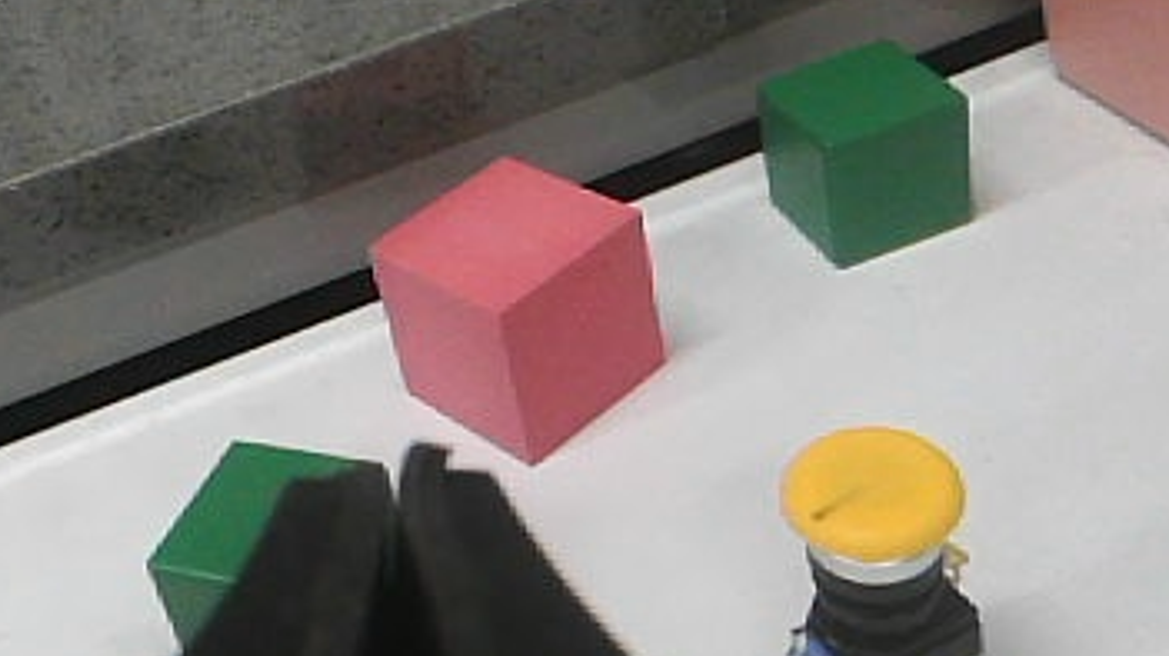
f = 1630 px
1. How far does the yellow cap @ x=874, y=494 lie from the point of view of this shot?
1: 9 in 2: 14 in
2: 14 in
2. Confirm or deny: the yellow cap @ x=874, y=494 is wider than 0.6 in.
1: Yes 2: No
1: Yes
